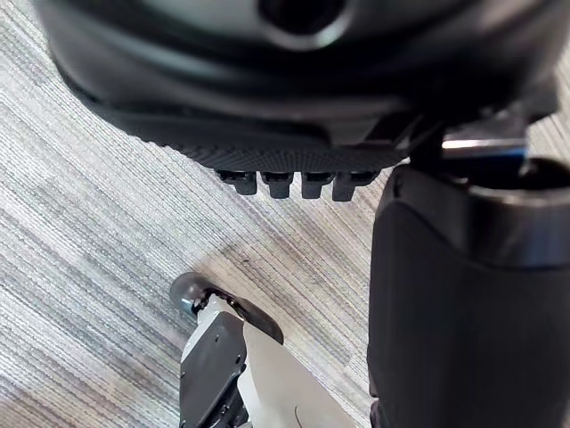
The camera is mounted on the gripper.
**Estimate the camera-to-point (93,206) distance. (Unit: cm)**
39.2

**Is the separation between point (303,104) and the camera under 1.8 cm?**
no

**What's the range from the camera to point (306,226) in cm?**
47.9

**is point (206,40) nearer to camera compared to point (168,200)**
yes

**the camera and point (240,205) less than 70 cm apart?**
yes

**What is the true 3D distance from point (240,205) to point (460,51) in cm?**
42.3

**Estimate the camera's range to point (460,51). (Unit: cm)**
3.8

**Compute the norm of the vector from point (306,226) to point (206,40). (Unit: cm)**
44.3

